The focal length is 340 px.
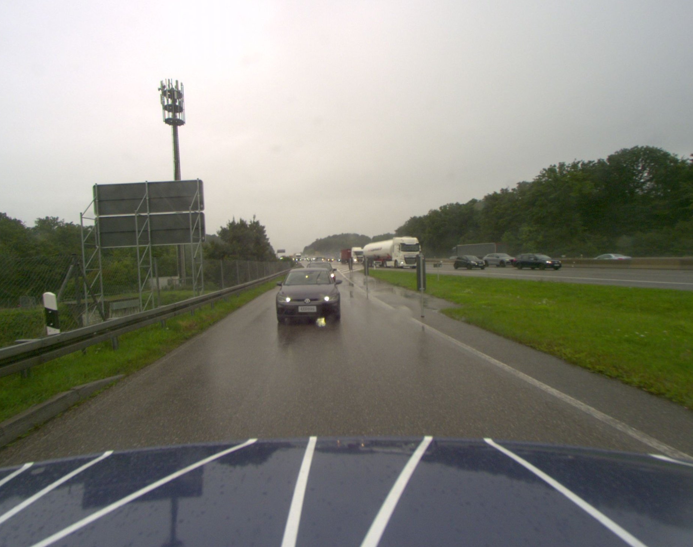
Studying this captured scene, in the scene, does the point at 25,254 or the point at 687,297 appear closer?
the point at 687,297

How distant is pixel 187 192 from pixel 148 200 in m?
1.60

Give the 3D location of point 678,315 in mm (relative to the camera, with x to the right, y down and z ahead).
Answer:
(8617, 1070, 9907)

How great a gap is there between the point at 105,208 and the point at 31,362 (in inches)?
480

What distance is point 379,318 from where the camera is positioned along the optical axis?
33.7ft

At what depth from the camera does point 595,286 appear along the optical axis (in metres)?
15.0

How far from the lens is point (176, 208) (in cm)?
1308

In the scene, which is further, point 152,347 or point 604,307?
point 604,307

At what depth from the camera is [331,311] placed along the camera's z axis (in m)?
9.14

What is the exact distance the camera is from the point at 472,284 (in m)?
19.8

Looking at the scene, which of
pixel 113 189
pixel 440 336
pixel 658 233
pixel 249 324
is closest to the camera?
pixel 440 336

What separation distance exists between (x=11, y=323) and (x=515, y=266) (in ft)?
125

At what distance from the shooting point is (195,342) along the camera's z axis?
770cm

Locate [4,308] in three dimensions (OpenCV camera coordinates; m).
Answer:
(-4.53, 0.46, 4.07)

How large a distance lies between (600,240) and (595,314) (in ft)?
301

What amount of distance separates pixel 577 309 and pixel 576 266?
30329 millimetres

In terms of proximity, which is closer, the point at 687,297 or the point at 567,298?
the point at 687,297

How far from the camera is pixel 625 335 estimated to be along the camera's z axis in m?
7.08

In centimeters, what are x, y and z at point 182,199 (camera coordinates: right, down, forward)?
(-671, -300, 1310)

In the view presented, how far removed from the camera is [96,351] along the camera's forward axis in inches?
192

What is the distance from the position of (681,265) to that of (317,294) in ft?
109

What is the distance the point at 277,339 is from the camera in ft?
25.4

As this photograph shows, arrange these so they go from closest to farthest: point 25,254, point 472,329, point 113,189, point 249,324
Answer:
1. point 472,329
2. point 249,324
3. point 113,189
4. point 25,254
